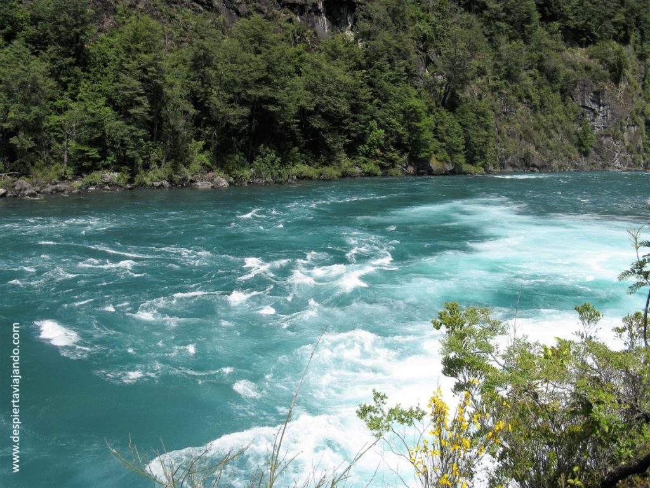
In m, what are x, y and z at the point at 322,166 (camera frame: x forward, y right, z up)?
(42.84, -0.26, 6.94)

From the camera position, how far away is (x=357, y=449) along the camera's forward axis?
761 centimetres

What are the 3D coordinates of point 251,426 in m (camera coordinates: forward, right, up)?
(8.16, -1.25, -3.09)

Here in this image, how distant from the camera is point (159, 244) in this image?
1939 cm

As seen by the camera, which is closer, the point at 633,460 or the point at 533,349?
the point at 633,460

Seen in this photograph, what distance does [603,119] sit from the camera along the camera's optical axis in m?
69.8

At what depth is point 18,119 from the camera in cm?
2942

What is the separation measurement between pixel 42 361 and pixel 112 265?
6.77 m

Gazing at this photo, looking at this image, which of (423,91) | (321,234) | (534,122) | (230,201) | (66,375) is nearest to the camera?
(66,375)

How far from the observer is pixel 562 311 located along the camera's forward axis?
12.7 meters

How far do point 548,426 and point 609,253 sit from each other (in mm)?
16397

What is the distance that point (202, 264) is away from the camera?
16.9m

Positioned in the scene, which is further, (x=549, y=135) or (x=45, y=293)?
(x=549, y=135)

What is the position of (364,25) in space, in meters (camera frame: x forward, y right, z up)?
(50.28, 4.16, 22.91)

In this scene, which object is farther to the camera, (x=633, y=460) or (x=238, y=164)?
(x=238, y=164)

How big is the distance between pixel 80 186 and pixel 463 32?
156ft

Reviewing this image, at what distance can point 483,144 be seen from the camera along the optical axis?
174 ft

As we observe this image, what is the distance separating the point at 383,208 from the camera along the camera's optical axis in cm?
2847

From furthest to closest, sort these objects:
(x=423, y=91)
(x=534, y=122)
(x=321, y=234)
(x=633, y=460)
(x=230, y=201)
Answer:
(x=534, y=122)
(x=423, y=91)
(x=230, y=201)
(x=321, y=234)
(x=633, y=460)

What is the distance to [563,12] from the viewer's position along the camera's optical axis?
74.2 meters

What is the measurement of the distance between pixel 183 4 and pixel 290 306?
4330 cm

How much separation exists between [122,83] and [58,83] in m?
6.54

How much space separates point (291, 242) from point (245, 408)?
11.9 m
